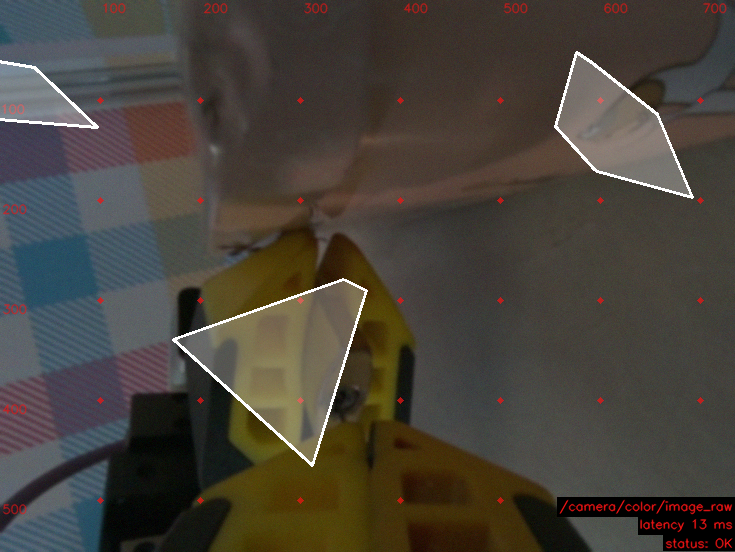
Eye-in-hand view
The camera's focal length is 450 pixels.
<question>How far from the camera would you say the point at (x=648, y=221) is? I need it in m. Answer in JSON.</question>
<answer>{"value_m": 0.111}</answer>
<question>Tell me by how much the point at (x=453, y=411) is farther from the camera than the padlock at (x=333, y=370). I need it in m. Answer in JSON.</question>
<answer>{"value_m": 0.127}</answer>
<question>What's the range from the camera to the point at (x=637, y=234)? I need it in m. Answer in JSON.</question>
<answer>{"value_m": 0.114}</answer>
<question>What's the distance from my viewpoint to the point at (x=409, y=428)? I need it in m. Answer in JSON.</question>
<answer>{"value_m": 0.086}</answer>
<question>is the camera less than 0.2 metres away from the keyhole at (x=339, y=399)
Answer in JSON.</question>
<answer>{"value": true}</answer>
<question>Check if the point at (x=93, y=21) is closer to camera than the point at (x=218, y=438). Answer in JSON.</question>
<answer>{"value": false}</answer>
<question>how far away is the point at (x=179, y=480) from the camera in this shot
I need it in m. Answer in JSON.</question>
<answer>{"value_m": 0.138}</answer>
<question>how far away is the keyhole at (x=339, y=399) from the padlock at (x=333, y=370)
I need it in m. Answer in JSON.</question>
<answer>{"value_m": 0.011}</answer>
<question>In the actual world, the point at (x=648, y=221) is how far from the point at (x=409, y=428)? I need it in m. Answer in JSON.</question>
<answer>{"value_m": 0.079}</answer>
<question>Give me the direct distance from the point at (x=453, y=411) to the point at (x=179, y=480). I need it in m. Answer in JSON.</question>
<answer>{"value_m": 0.147}</answer>
